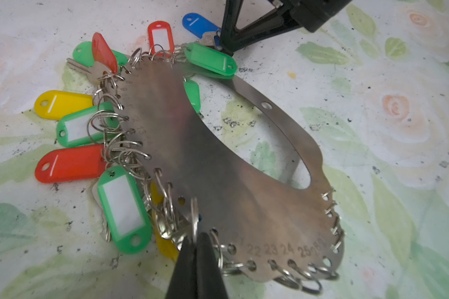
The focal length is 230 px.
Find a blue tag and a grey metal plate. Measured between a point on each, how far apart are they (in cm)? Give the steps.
Blue tag: at (194, 22), depth ≈ 23.1 cm
Grey metal plate: at (267, 217), depth ≈ 12.4 cm
Gap in the image plane ≈ 14.5 cm
Depth gap = 23.1 - 12.4 = 10.7 cm
Total distance = √(gap in the image plane² + depth gap²) = √(14.5² + 10.7²) = 18.0 cm
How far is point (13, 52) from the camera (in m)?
0.195
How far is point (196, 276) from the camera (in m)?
0.071
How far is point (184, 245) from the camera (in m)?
0.084
